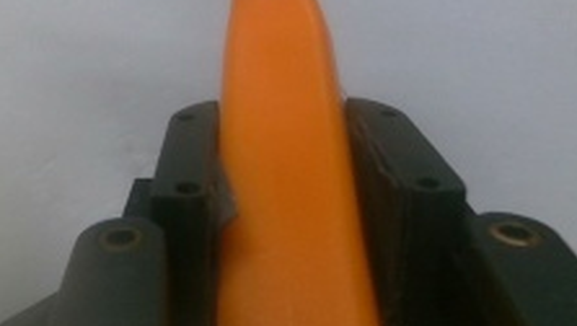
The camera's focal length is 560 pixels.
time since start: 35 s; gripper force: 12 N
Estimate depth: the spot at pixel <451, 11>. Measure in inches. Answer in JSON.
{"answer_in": 9.0}
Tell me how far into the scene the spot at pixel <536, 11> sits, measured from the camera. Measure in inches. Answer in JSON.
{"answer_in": 9.2}
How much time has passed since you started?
35 seconds have passed since I started.
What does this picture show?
It shows a long, smooth orange object between two dark gripper jaws, against a plain pale background.
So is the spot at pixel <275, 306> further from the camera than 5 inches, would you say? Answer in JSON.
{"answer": false}
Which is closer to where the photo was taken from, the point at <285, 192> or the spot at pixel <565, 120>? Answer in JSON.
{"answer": "point at <285, 192>"}
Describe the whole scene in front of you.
A smooth orange object stands between the two dark jaws of my gripper, running from the bottom of the view up past the top edge. The jaws have small round holes in them, and two of the holes have brass-coloured rims. Behind everything is a plain, pale grey surface.
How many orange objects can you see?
I can see one orange object.
